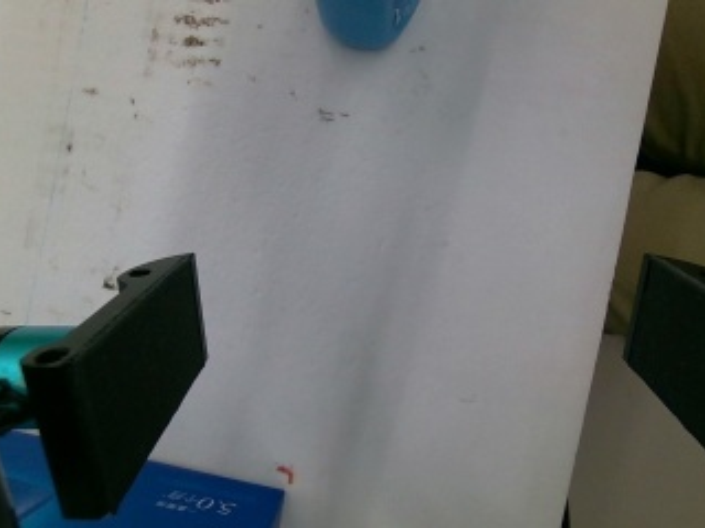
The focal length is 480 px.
Estimate the camera's range to the surface at 272,421. In mm, please. No need to be exact. Return JSON. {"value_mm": 248}
What's the camera depth reading for the surface at 252,236, in mm? No need to be exact. Return JSON. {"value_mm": 250}
What's the distance to the surface at 331,313 from the camera position, in mm? No need to be exact. Return JSON. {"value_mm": 247}
Give me the depth of the surface at 194,60. In mm, please. No need to be exact. Return JSON. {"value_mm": 252}
